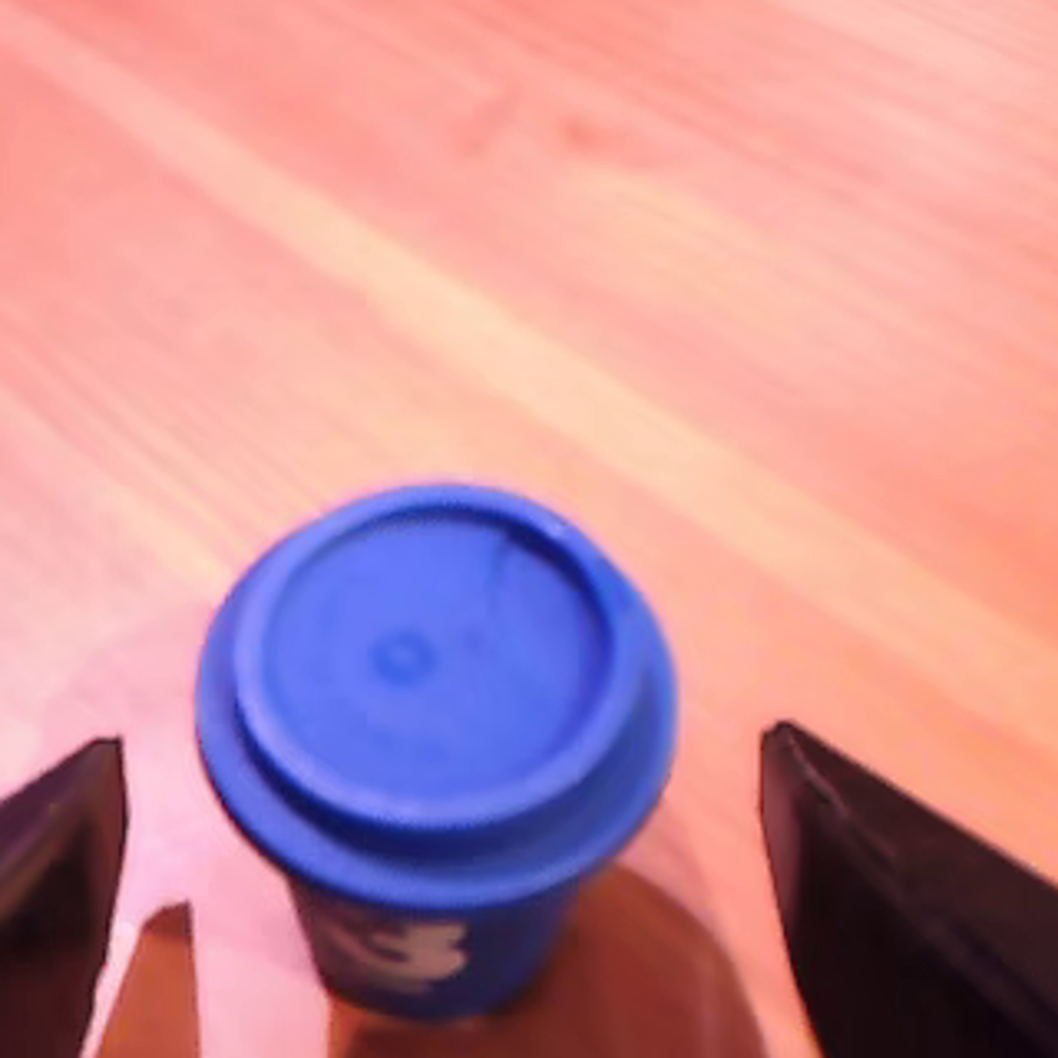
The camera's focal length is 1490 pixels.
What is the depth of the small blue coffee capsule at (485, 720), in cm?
11.0
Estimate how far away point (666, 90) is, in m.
0.230
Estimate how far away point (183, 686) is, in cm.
15.8
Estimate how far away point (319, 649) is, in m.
0.110
